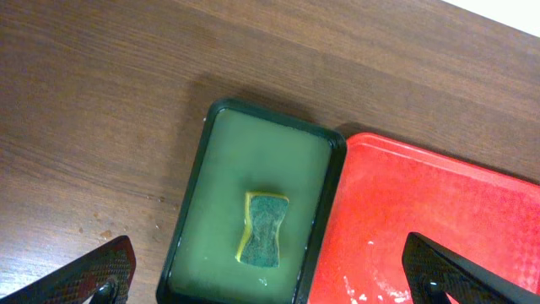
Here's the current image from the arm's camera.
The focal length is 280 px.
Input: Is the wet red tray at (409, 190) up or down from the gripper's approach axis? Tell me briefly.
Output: It's down in the gripper's frame.
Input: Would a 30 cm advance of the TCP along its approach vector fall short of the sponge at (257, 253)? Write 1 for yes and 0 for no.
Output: 0
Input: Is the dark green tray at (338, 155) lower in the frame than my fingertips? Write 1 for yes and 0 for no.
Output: 0.
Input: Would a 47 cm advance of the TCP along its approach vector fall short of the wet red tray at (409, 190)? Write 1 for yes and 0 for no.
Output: 0
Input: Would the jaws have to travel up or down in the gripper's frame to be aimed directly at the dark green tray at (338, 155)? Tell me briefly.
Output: You'd move down.
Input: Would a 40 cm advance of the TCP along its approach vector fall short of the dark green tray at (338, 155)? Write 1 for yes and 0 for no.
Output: 0
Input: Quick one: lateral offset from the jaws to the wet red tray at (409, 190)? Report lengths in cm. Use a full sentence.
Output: Measured sideways from the fingers, the position of the wet red tray at (409, 190) is 21.5 cm right.
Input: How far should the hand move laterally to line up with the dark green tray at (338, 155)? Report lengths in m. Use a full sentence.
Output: The arm's lateral step to align the jaws with the dark green tray at (338, 155) is 0.094 m right.
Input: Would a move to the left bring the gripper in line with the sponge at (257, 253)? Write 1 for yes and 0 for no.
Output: 1
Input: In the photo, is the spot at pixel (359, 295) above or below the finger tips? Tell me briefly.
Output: In the photo, the spot at pixel (359, 295) is below the finger tips.
